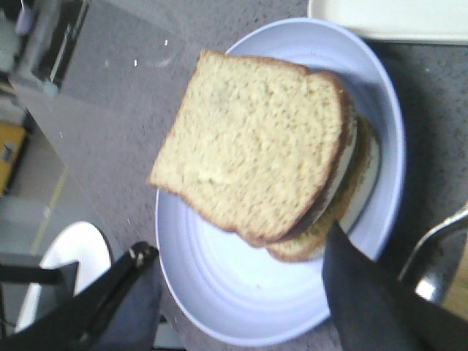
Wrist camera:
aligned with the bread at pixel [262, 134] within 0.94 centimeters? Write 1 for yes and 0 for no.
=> 0
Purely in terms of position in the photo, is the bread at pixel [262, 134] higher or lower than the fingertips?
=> Higher.
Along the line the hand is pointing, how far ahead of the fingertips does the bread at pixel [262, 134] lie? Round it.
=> 10 centimeters.
